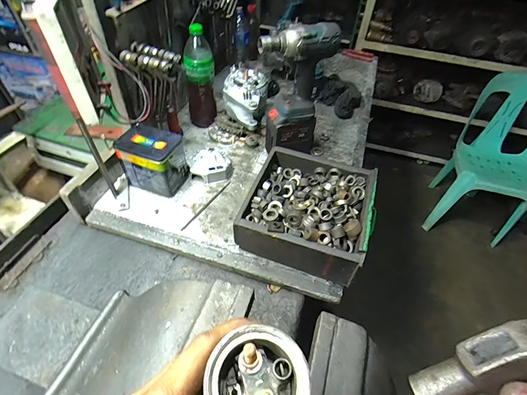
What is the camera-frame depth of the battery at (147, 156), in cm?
70.0
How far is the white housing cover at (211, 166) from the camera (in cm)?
77.3
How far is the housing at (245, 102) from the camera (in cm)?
85.5
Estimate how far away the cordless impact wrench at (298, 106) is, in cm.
71.1
